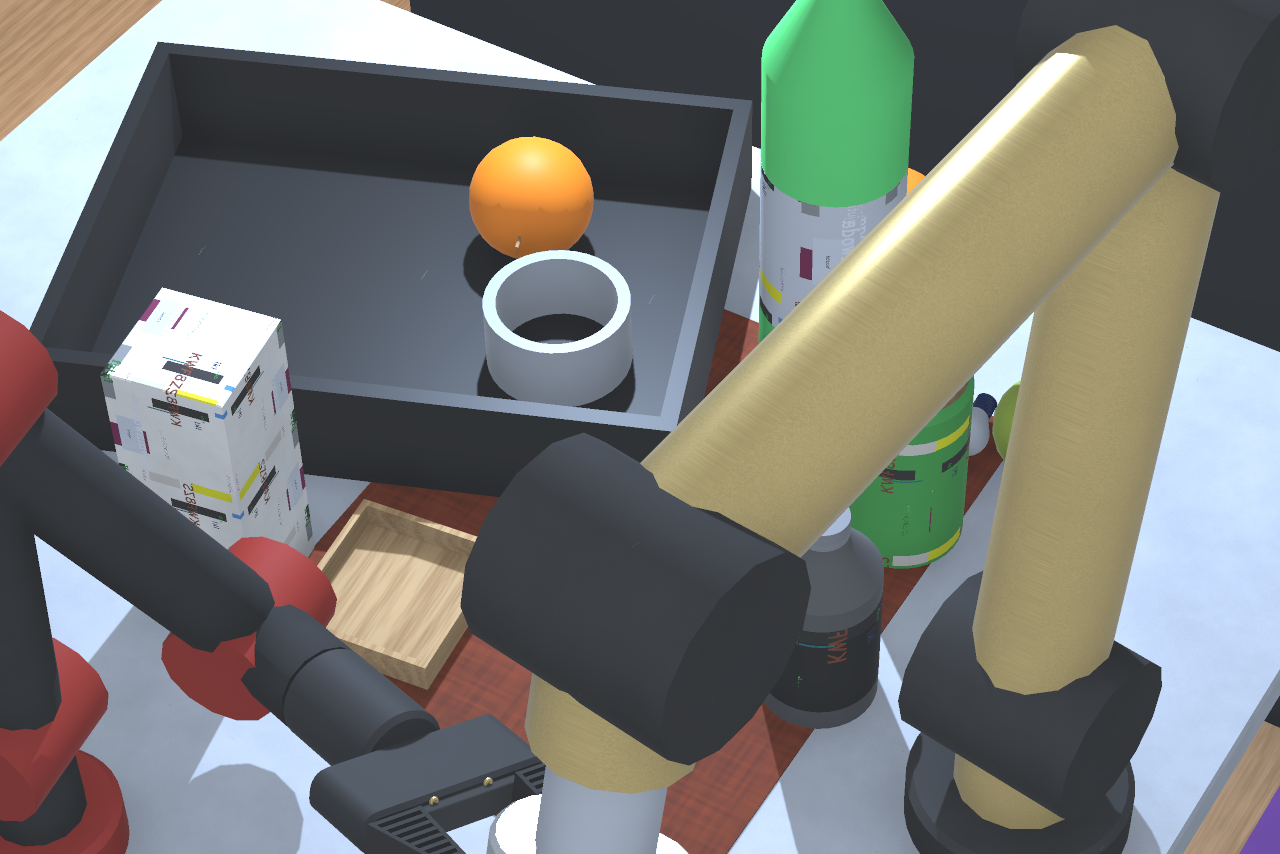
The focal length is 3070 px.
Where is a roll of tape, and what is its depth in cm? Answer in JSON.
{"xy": [558, 294], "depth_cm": 194.7}
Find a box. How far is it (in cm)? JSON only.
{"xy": [211, 419], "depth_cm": 165.6}
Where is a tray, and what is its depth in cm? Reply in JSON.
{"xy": [398, 590], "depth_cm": 180.1}
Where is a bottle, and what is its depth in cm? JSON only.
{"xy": [835, 633], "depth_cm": 166.8}
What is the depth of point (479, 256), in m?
1.997
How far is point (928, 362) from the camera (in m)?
1.243
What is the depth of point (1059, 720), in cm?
155.1
